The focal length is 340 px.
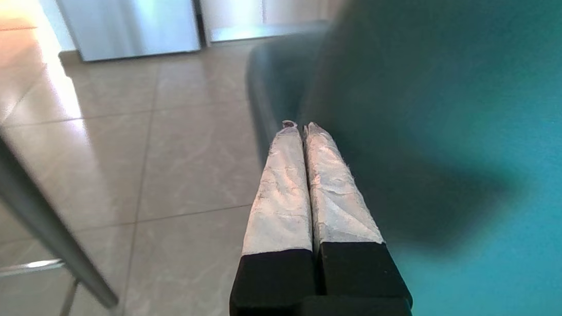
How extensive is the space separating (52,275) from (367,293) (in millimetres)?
1021

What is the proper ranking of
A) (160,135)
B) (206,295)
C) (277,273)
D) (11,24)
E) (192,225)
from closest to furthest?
(277,273) → (206,295) → (192,225) → (160,135) → (11,24)

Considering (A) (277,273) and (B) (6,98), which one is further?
(B) (6,98)

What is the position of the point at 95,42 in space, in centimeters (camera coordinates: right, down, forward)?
(-96.3, -60.3, 167.7)

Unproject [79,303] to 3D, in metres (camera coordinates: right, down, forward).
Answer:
(-0.491, 0.355, 0.790)

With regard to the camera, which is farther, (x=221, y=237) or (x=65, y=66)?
(x=65, y=66)

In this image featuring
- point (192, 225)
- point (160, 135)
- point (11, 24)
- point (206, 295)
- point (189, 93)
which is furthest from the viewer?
point (11, 24)

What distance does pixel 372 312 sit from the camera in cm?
6.3

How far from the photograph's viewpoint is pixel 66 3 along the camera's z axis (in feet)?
5.039

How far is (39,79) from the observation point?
5.333 ft

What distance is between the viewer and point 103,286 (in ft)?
2.367

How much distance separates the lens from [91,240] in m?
0.923

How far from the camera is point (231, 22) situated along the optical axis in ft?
6.115

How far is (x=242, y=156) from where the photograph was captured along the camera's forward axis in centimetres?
120.3

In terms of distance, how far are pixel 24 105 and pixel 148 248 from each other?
3.533 feet

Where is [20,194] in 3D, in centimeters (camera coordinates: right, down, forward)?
(-39.9, 5.6, 49.1)

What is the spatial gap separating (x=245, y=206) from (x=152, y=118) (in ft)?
2.092

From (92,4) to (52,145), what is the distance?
770 mm

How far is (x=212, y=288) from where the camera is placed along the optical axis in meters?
0.825

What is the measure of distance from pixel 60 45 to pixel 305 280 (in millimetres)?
2087

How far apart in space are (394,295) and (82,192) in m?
1.201

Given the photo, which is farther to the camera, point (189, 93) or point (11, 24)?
point (11, 24)

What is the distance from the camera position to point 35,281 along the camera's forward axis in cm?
82.3
